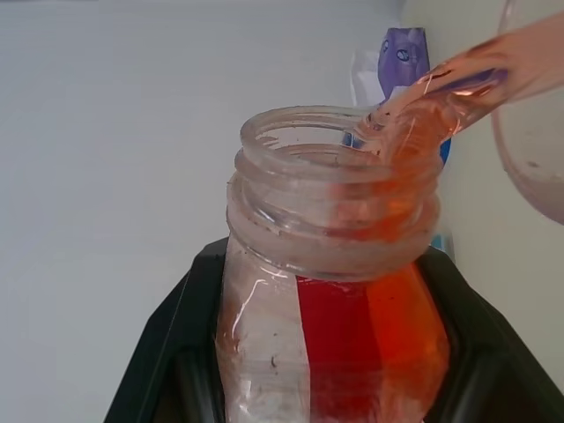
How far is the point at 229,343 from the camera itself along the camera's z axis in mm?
63

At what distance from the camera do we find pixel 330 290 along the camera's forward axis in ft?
0.212

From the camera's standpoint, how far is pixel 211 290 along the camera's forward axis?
6.7 cm

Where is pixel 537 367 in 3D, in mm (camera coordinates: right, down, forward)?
(46, 28, 62)

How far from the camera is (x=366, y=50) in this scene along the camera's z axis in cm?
63.7

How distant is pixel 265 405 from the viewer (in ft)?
0.207

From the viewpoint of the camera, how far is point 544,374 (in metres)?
0.061

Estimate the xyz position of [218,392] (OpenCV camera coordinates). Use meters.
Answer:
(-0.012, 0.034, 0.064)

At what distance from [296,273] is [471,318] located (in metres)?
0.034

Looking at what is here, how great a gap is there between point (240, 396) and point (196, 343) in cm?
1.4

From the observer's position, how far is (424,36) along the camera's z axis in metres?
0.575

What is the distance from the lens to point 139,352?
0.060 m

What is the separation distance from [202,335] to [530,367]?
0.193ft

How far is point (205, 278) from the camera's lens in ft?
0.228

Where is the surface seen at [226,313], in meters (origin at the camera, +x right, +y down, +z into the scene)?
(-0.011, 0.019, 0.066)
